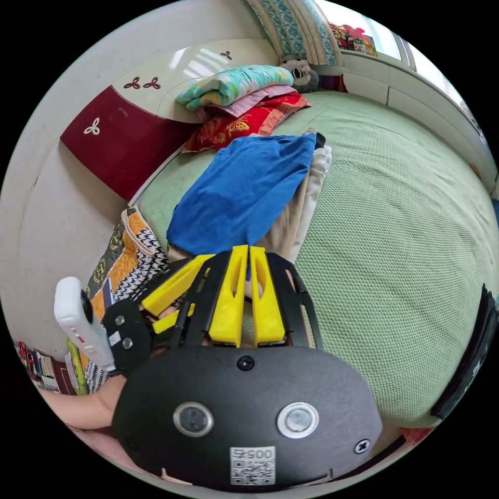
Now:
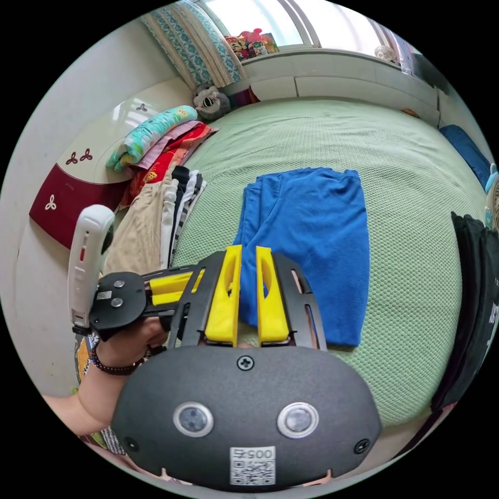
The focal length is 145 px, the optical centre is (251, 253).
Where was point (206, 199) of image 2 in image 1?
[336, 184]
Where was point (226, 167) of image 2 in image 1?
[349, 156]
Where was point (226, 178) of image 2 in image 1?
[354, 170]
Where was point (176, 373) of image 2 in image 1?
on the gripper
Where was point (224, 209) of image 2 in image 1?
[362, 207]
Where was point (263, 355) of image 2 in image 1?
on the gripper
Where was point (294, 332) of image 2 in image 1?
on the gripper
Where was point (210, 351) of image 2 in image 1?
on the gripper
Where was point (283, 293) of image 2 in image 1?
on the gripper
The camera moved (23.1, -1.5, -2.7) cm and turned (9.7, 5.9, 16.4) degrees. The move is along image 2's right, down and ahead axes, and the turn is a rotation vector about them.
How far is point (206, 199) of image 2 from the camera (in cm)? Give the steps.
Match in image 1: (336, 184)
Lens distortion: too large to triangulate
Estimated depth ~ 33.9 cm
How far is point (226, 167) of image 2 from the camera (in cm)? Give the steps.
Match in image 1: (349, 156)
Lens distortion: too large to triangulate
Estimated depth ~ 38.4 cm
